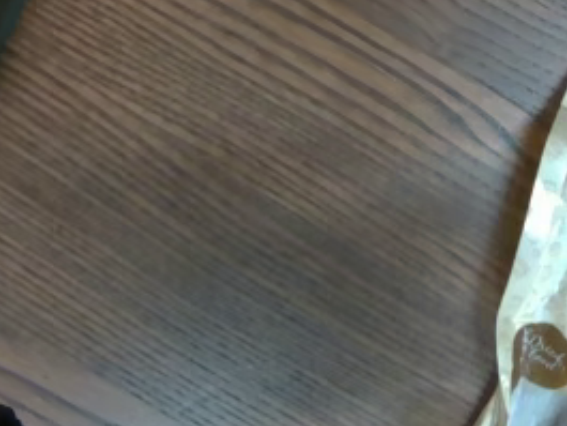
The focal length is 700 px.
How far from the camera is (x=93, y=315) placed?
0.267m

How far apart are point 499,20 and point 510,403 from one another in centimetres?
13.1

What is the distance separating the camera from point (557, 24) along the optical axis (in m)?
0.226

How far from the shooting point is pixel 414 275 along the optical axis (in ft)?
0.802

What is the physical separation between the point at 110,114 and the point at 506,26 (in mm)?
142

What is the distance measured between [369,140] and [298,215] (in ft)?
0.120

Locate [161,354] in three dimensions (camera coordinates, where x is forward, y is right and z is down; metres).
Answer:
(0.264, -0.043, 0.051)

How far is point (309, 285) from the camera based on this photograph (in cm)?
25.2

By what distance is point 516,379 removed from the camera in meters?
0.224

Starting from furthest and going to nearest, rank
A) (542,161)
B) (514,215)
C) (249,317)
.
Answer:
(249,317)
(514,215)
(542,161)

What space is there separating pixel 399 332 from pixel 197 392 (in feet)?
0.253

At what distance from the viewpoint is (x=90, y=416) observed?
0.893 ft

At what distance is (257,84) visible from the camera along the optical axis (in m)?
0.247

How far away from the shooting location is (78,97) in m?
0.259

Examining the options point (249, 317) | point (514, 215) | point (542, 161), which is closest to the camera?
point (542, 161)

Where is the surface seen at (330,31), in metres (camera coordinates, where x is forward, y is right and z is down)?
(0.240, 0.017, -0.063)

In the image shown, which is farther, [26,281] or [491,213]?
[26,281]

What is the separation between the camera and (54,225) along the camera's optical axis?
0.266m

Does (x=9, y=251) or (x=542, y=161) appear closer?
(x=542, y=161)

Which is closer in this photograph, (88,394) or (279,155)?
(279,155)

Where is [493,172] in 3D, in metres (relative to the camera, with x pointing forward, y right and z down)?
(0.235, 0.073, -0.014)

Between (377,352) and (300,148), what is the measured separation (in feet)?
0.256

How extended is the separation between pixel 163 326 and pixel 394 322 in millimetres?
84
